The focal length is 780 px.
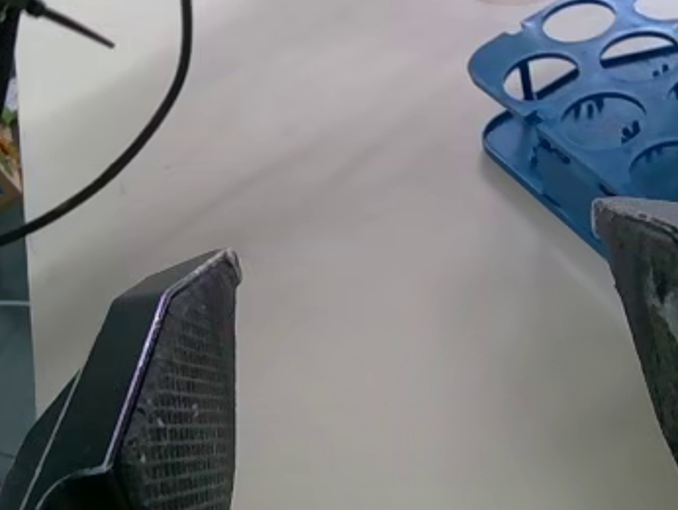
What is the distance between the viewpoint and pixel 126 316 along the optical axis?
0.08m

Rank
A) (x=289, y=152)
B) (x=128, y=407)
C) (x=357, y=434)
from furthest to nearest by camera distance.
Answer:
(x=289, y=152) → (x=357, y=434) → (x=128, y=407)

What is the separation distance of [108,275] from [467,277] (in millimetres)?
155

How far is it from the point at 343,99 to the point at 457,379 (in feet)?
0.56

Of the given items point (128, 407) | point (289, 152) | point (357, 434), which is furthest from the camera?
point (289, 152)

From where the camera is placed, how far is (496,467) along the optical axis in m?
0.24

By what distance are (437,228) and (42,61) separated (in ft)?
0.97

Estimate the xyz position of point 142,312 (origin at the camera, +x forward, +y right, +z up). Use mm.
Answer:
(78, -20, -6)

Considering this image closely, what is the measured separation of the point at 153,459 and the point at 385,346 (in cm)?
21.8

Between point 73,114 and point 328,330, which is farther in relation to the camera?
point 73,114

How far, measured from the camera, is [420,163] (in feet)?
1.12

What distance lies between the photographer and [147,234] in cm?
35.0

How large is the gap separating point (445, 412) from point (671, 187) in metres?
0.10

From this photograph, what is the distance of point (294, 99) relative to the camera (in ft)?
1.28

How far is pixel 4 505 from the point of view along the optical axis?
6.3 cm

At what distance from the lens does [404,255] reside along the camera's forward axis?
309 millimetres

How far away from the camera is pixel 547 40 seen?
0.30 metres

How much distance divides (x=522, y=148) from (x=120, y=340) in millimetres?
273

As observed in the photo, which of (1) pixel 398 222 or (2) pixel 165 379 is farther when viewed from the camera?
(1) pixel 398 222

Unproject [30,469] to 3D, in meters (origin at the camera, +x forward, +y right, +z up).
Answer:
(0.065, -0.025, -0.018)

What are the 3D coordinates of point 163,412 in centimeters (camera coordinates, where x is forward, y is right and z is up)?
(7.4, -1.6, -1.5)

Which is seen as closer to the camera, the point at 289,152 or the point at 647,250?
the point at 647,250

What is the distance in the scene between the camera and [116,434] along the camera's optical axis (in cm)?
6.5
